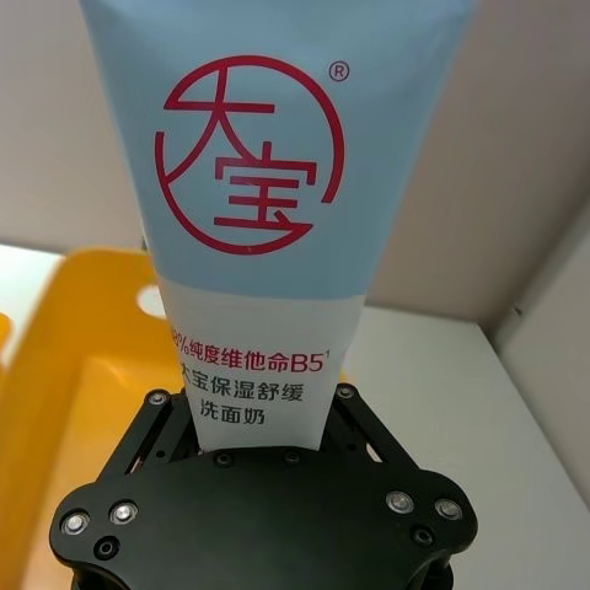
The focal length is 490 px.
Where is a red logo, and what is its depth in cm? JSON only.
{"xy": [263, 212], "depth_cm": 8.9}
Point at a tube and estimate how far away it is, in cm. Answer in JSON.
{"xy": [272, 117], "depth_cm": 8.1}
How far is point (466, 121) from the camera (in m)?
0.396
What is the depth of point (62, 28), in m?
0.379
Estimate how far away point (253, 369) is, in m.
0.109
